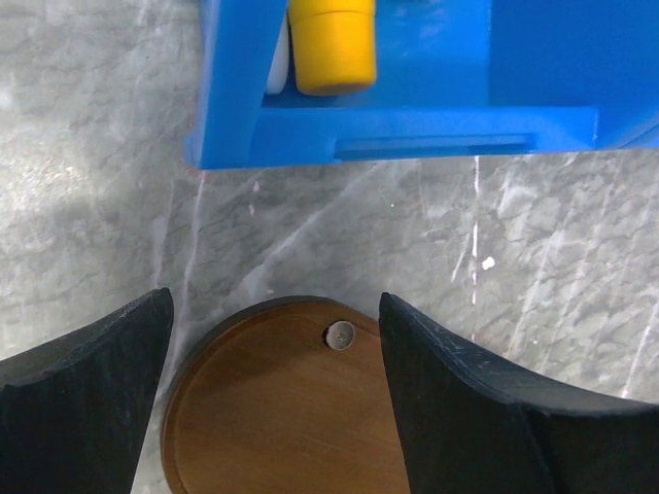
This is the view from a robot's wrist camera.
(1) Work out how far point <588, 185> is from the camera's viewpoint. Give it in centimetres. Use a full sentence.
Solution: Measured from the camera, point <588, 185> is 24.9 cm away.
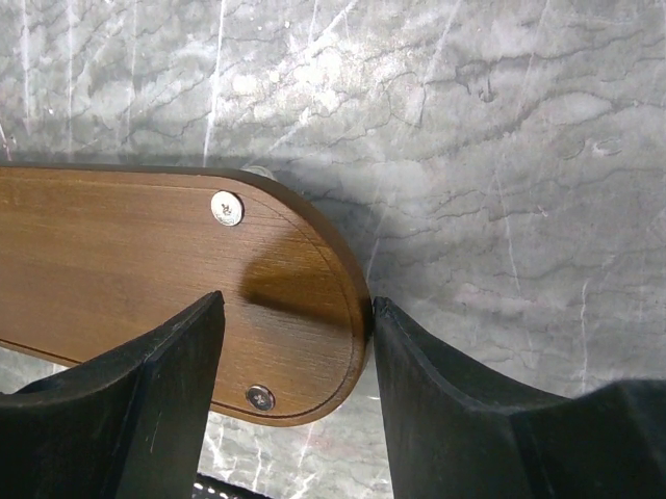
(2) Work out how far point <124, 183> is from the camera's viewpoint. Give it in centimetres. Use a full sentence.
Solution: Measured from the camera, point <124, 183> is 15.6 cm away.
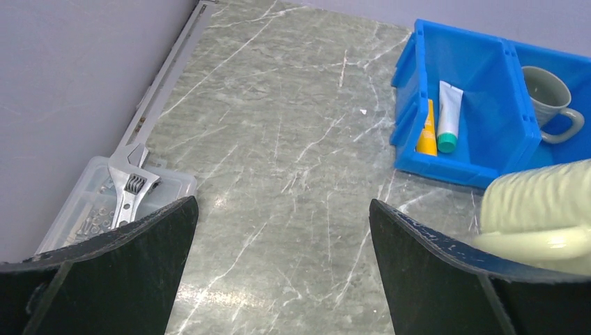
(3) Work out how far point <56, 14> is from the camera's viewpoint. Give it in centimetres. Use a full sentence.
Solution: Measured from the camera, point <56, 14> is 32.9 cm away.
